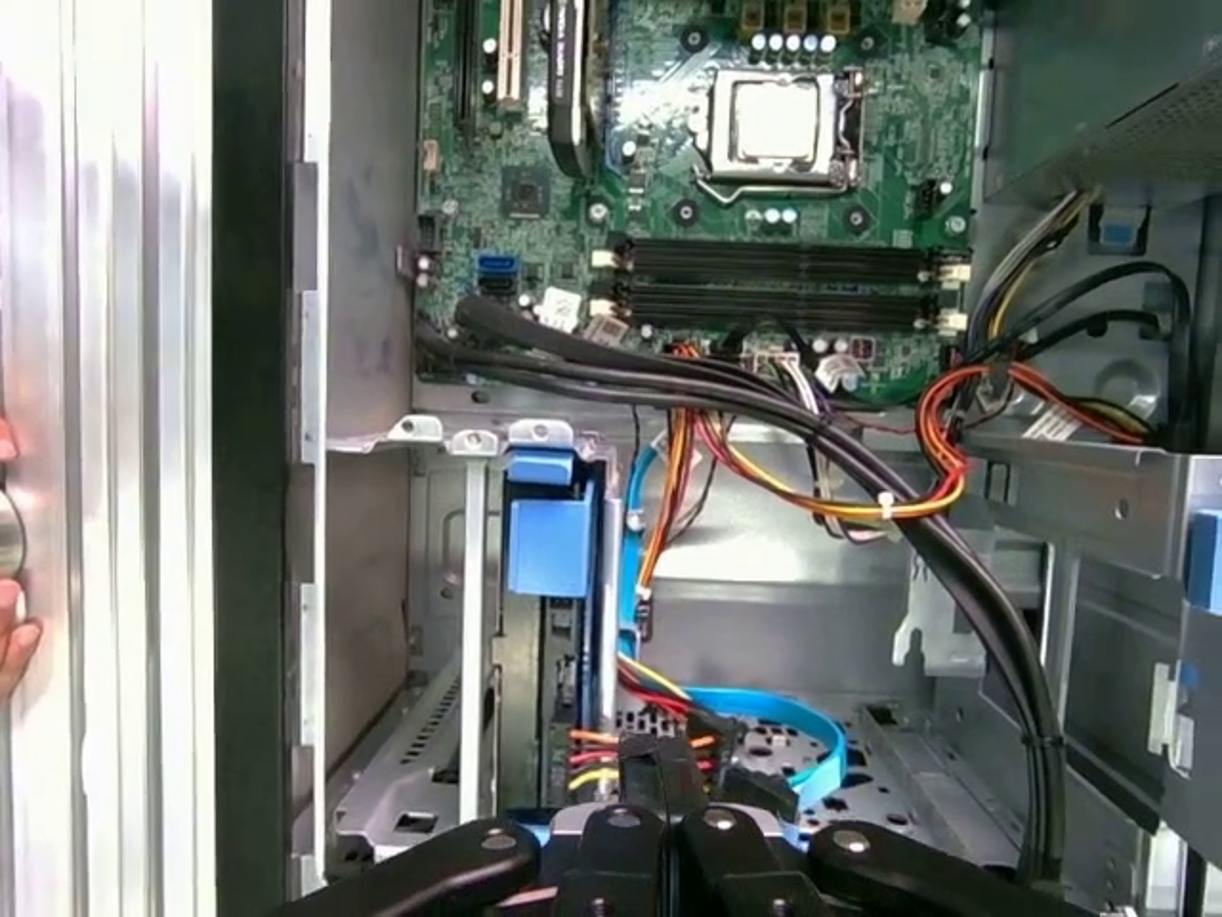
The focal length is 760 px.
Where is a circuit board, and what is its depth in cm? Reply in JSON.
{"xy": [499, 195], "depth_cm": 34.1}
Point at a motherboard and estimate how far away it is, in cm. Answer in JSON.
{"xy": [732, 176], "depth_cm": 33.3}
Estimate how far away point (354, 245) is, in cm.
28.0
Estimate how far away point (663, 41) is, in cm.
33.4
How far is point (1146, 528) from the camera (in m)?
0.211
